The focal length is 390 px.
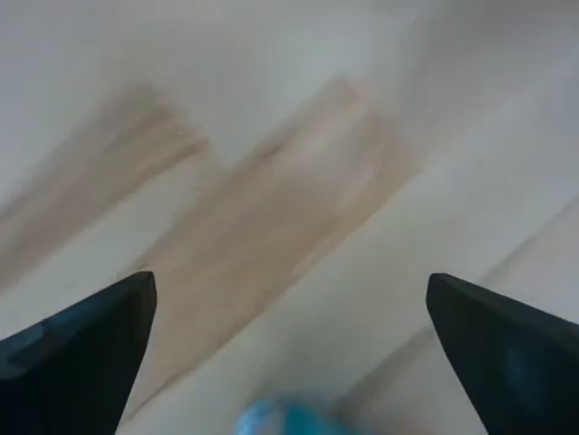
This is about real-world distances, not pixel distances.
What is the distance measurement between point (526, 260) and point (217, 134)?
0.115 m

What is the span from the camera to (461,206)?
0.137m

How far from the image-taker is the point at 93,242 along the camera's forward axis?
0.415ft

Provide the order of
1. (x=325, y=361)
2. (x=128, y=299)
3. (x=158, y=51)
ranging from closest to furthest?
(x=128, y=299)
(x=158, y=51)
(x=325, y=361)

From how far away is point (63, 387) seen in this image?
0.061m

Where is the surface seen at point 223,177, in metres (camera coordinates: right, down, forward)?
(-0.022, -0.013, 0.128)

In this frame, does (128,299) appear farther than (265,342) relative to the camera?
No

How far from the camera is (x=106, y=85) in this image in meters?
0.119

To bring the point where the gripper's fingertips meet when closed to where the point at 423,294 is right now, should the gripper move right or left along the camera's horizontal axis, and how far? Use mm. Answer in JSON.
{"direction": "right", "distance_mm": 46}

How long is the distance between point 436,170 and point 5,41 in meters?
0.144

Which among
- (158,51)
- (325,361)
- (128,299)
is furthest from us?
(325,361)

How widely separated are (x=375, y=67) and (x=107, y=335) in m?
0.109

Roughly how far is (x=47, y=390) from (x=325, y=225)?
9.4cm

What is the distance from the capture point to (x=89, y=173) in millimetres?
123

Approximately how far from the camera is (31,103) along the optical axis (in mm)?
118

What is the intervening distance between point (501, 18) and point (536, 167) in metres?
0.050

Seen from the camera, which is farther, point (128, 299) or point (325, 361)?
point (325, 361)

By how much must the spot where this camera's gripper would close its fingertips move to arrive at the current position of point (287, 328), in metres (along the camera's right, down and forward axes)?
(-0.002, 0.019, 0.028)

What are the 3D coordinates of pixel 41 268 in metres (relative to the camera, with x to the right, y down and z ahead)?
(-0.085, 0.018, 0.126)

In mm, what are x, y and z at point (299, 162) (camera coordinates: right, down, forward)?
(3, -18, 129)

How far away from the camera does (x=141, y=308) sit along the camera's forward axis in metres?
0.092

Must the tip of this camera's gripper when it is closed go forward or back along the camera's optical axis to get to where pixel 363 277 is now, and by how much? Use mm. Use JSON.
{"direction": "forward", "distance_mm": 28}

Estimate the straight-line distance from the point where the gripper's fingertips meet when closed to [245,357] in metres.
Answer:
0.044

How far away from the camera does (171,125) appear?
0.123m

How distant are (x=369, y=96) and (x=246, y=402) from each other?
11.5cm

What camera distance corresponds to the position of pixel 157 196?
126 millimetres

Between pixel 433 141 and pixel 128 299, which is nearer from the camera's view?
pixel 128 299
